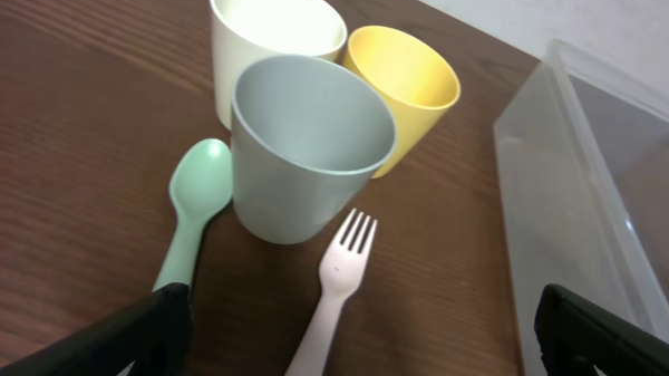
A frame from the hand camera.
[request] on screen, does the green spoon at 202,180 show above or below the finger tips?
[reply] In the camera image, the green spoon at 202,180 is above the finger tips.
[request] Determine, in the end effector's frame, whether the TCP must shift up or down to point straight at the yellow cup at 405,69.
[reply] In the end effector's frame, the vertical direction toward the yellow cup at 405,69 is up.
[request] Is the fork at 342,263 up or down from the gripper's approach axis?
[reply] For pointing at the fork at 342,263, the required vertical shift in the gripper frame is down.
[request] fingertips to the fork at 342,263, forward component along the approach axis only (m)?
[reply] Something like 0.097 metres.
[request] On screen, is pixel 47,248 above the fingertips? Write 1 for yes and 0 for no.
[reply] 1.
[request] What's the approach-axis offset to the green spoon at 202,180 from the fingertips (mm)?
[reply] Roughly 113 millimetres ahead of the tips.
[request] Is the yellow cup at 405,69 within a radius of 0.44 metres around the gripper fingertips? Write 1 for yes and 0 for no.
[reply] 1
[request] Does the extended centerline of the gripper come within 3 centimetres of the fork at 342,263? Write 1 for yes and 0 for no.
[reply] 0
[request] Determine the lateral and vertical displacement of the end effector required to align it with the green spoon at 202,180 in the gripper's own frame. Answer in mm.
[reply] In the gripper's frame, pointing the fingers straight at the green spoon at 202,180 calls for a shift of 89 millimetres left and 21 millimetres down.
